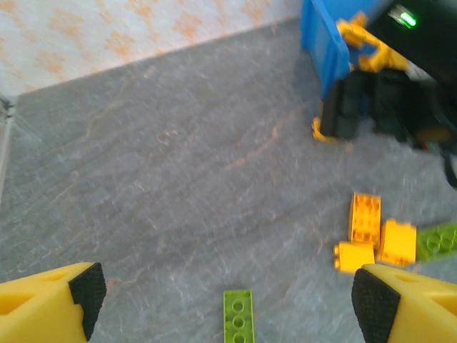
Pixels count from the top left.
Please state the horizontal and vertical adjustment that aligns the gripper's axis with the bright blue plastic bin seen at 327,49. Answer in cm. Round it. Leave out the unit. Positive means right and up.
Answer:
[+14, +6]
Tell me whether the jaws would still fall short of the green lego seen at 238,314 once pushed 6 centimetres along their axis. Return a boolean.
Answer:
true
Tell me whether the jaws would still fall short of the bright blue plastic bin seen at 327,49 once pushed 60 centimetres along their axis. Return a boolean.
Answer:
false
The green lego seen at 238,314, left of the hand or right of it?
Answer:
right
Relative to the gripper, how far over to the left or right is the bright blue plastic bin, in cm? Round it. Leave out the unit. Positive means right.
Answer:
+14
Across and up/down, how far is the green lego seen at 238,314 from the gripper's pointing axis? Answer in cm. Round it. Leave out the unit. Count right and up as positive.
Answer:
[+1, -20]
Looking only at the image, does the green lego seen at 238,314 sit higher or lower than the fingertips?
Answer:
lower
